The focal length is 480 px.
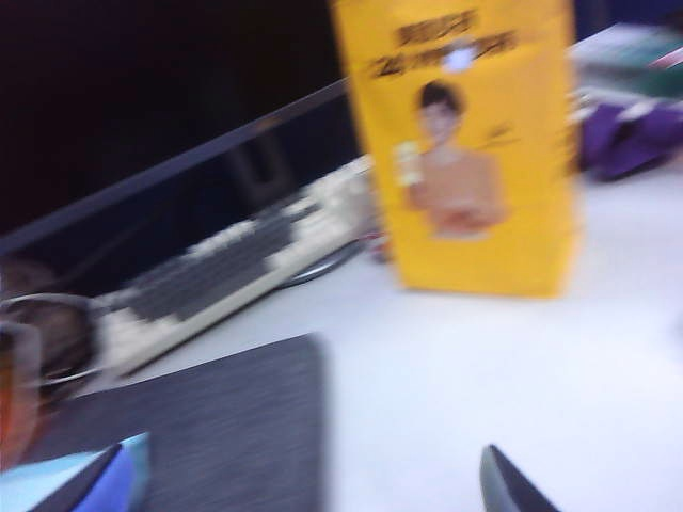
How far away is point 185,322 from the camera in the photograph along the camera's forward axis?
52.1 centimetres

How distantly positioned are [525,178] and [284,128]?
387 mm

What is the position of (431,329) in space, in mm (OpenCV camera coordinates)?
(71, 63, 424)

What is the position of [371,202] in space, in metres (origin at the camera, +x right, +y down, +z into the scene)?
(0.026, -0.068, 0.594)

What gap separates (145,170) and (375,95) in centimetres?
25.7

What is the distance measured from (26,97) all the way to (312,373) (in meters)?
0.351

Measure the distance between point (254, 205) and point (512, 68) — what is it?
1.378ft

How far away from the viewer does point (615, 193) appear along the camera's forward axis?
501 millimetres

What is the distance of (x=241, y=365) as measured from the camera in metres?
0.431

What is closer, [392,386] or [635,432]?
[635,432]

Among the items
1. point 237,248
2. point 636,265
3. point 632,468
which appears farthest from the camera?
point 237,248

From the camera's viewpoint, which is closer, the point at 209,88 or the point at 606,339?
the point at 606,339

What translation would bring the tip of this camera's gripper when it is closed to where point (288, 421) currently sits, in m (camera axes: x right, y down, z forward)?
(-0.036, 0.083, 0.263)

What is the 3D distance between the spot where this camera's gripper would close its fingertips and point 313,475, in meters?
0.240

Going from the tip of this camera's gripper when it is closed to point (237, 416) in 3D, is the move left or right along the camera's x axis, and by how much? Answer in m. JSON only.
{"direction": "left", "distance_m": 0.079}

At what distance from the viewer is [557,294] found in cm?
40.3

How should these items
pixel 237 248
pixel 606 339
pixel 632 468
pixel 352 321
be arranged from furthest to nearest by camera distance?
pixel 237 248
pixel 352 321
pixel 606 339
pixel 632 468

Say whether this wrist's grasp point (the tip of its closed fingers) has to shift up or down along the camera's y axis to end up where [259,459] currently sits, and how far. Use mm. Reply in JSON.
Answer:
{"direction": "down", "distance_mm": 102}

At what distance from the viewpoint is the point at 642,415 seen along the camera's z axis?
29.5 cm

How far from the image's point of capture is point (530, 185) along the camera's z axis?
357mm

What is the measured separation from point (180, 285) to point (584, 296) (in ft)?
1.390

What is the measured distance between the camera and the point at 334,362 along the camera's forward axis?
1.412 ft

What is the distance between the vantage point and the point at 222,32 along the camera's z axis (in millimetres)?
487

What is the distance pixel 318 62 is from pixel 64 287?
38.8 cm

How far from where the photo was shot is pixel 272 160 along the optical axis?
65.2cm

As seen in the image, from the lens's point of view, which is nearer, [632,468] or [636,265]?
[632,468]

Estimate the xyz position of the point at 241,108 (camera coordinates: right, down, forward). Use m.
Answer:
(-0.116, -0.159, 0.518)
